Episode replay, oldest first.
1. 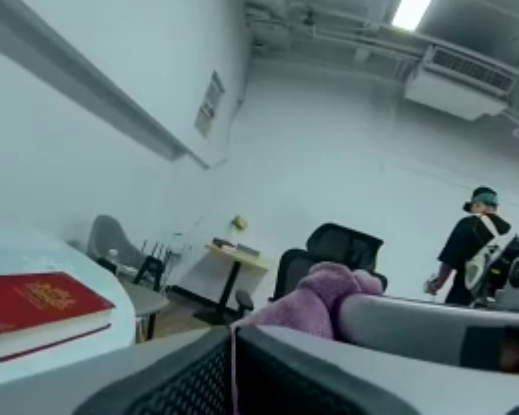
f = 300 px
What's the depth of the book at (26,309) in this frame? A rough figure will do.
38 centimetres.

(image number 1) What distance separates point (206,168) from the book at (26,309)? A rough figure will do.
284 centimetres.

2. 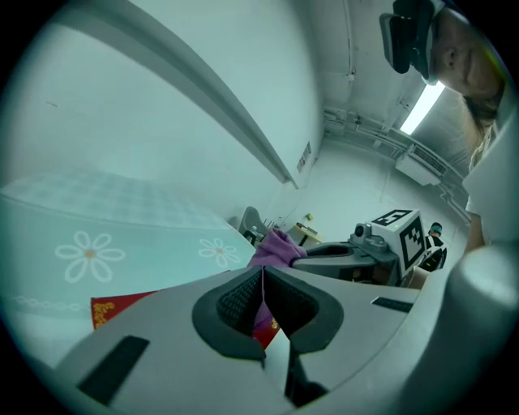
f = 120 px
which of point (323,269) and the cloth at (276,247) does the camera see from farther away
The cloth at (276,247).

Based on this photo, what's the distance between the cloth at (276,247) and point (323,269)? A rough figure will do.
6 centimetres.

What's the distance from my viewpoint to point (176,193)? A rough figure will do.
68 centimetres.

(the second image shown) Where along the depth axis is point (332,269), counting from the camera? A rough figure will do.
12 centimetres.

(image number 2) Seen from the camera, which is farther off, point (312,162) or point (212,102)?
Point (312,162).

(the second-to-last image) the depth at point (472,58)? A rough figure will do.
224 centimetres.

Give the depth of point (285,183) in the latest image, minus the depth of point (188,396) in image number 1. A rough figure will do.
218 centimetres.

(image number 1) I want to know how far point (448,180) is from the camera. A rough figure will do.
303 centimetres.

